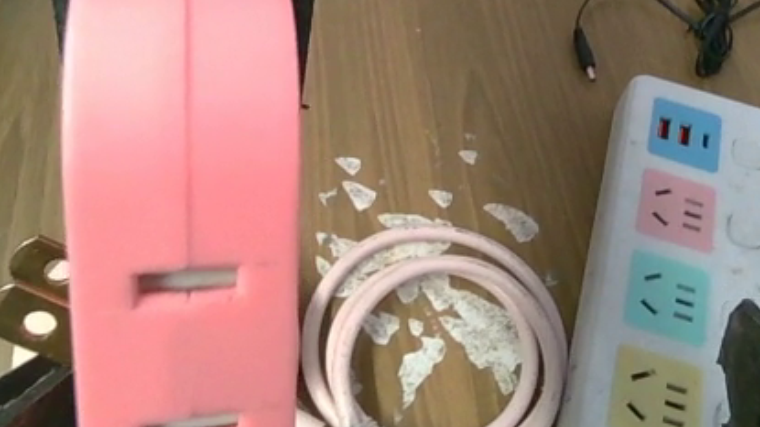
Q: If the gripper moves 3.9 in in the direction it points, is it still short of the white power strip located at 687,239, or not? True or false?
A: true
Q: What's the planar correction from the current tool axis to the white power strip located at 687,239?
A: It's 4.3 in to the right and 4.4 in down.
